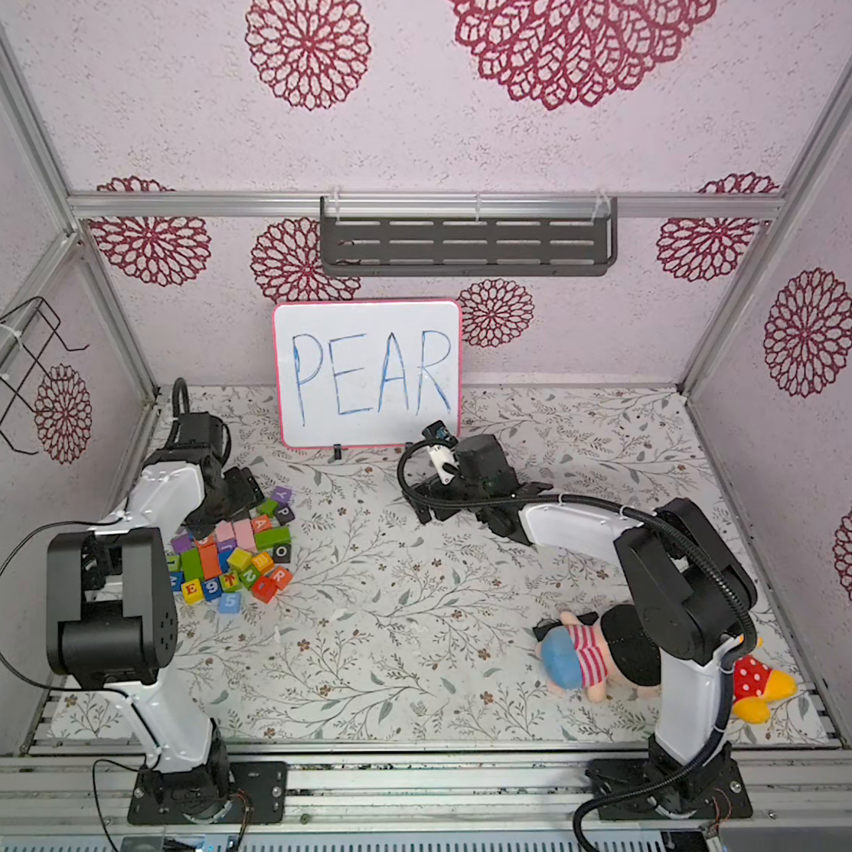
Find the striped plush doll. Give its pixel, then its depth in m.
(575, 655), 0.807 m
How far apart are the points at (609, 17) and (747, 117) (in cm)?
27.4
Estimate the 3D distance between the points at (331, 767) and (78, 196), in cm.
97.2
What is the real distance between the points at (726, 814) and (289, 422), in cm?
88.7
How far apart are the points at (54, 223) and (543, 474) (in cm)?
96.2
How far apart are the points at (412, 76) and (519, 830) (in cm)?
103.7
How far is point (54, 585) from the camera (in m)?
0.491
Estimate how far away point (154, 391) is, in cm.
125.9
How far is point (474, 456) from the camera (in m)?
0.779
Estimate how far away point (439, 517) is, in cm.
89.1
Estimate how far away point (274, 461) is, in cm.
111.8
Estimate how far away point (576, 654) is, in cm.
80.8
